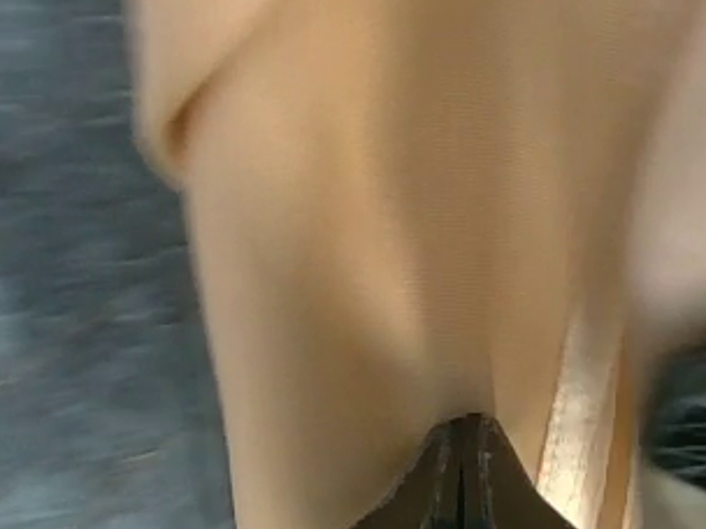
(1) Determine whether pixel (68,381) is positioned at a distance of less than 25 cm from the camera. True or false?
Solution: true
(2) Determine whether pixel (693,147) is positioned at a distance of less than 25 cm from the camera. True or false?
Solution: true
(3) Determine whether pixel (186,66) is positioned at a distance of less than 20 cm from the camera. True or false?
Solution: true
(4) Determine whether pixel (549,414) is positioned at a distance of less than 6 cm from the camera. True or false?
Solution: false
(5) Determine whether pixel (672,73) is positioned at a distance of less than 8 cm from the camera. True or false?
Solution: false
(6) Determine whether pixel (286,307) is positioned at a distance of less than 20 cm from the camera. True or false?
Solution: true
